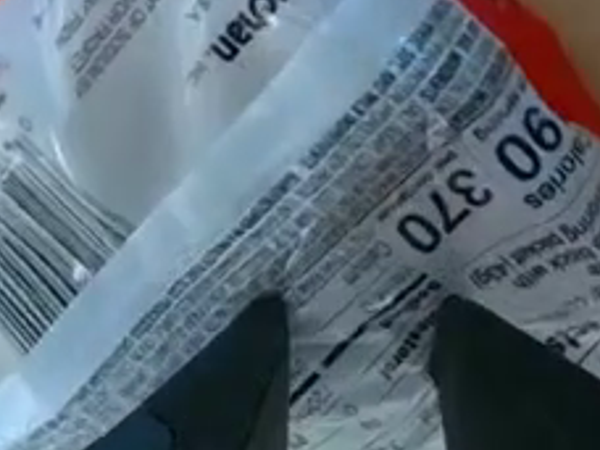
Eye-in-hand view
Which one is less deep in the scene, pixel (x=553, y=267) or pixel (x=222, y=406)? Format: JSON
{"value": "pixel (x=222, y=406)"}
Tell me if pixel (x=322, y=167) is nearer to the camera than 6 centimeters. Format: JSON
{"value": false}
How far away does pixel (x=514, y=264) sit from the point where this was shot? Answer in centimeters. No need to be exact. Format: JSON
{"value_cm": 11}
